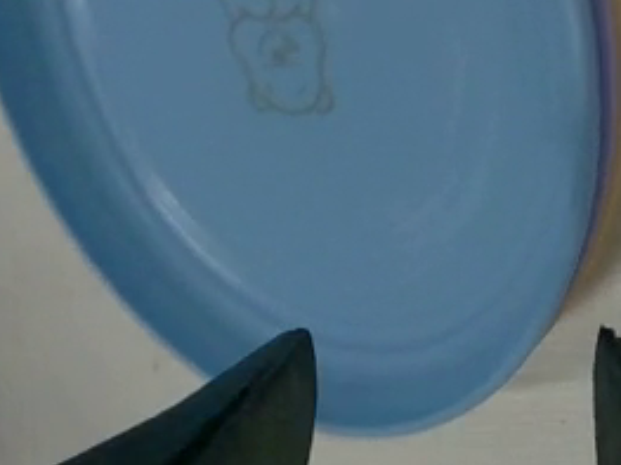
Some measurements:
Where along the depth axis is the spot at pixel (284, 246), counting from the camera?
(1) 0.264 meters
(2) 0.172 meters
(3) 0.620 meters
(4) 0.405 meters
(1)
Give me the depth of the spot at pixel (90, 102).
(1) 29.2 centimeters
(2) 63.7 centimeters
(1)
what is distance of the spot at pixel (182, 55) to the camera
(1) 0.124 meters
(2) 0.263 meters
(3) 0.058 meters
(2)
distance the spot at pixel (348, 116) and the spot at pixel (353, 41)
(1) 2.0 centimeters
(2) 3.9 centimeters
(1)
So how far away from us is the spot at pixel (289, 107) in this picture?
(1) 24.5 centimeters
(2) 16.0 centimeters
(1)
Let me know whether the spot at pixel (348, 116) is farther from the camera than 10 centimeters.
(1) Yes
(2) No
(1)
